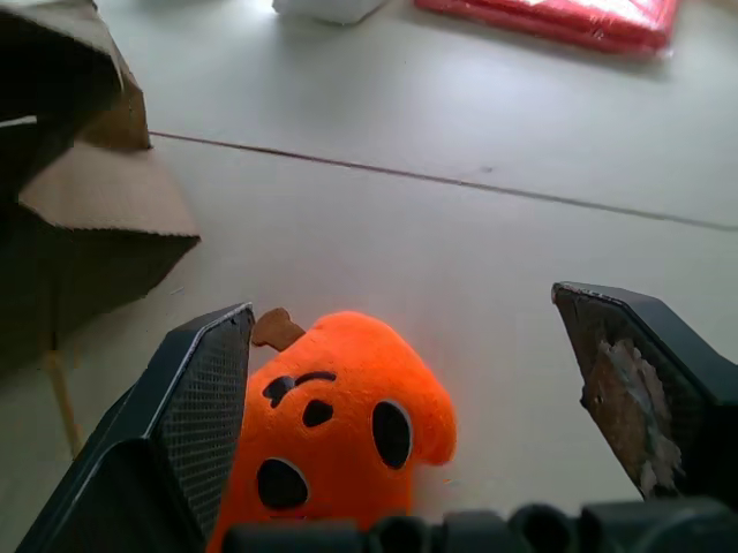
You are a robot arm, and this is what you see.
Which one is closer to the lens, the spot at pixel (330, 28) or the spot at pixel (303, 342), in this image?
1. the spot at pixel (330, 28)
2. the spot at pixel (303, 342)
2
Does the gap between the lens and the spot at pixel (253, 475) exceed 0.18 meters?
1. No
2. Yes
1
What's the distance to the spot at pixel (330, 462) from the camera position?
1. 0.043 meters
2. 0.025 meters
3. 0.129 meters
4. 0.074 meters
3
